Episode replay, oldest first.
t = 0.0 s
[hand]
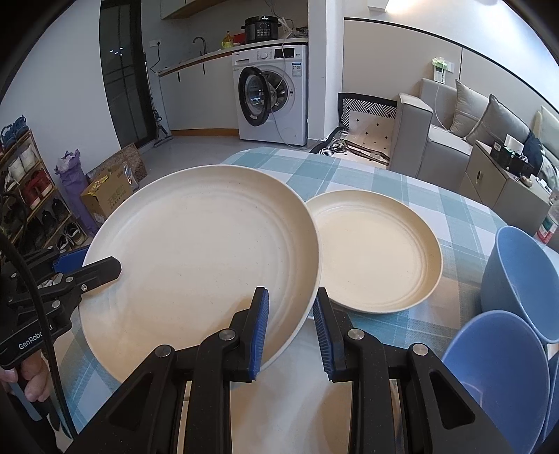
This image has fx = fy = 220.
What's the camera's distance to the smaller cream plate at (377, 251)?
25.2 cm

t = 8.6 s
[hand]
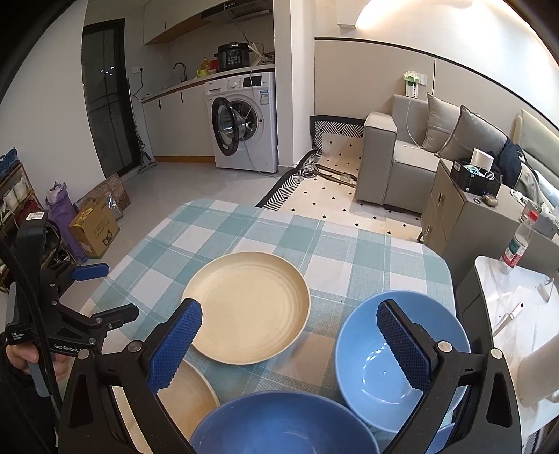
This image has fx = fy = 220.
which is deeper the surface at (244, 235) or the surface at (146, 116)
the surface at (146, 116)

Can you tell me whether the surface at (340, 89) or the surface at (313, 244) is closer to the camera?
the surface at (313, 244)

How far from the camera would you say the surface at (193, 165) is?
198.5 cm

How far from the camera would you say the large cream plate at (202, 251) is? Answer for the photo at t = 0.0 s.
16.1 cm

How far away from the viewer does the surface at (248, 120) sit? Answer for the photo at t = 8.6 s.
140.8 cm

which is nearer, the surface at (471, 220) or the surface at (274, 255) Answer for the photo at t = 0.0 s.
the surface at (274, 255)

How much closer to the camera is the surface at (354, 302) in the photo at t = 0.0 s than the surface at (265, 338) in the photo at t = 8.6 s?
6.8 cm

